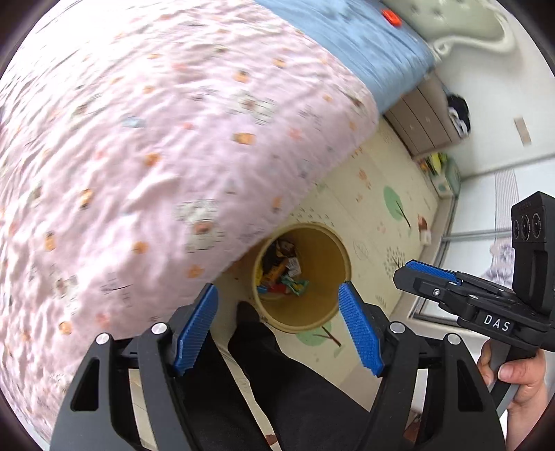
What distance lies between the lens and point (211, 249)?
0.715 ft

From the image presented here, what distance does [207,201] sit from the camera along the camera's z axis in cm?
21.2

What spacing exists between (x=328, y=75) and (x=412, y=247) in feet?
3.712

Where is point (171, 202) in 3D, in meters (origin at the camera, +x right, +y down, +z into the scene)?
(-0.109, -0.031, 0.198)

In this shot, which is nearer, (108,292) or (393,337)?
(393,337)

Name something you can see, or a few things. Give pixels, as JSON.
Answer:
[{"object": "leg", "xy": [277, 381]}]

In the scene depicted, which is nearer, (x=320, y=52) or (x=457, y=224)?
(x=320, y=52)

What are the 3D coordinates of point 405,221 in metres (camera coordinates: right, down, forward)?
(0.728, -0.060, 1.071)

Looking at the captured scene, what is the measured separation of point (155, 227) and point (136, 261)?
0.131 feet

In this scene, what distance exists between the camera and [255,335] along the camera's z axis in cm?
62.7

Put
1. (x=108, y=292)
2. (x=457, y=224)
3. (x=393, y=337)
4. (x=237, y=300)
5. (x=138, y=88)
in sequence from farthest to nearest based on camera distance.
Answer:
(x=457, y=224) > (x=237, y=300) > (x=138, y=88) > (x=108, y=292) > (x=393, y=337)

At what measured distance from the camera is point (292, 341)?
0.779 metres

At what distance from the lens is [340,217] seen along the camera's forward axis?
0.899 metres

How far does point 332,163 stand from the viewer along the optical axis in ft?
1.019

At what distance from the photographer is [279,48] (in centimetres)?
25.3

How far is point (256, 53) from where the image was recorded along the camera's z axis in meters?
0.238

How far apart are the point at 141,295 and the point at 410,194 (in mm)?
1372

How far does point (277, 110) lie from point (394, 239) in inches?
40.19
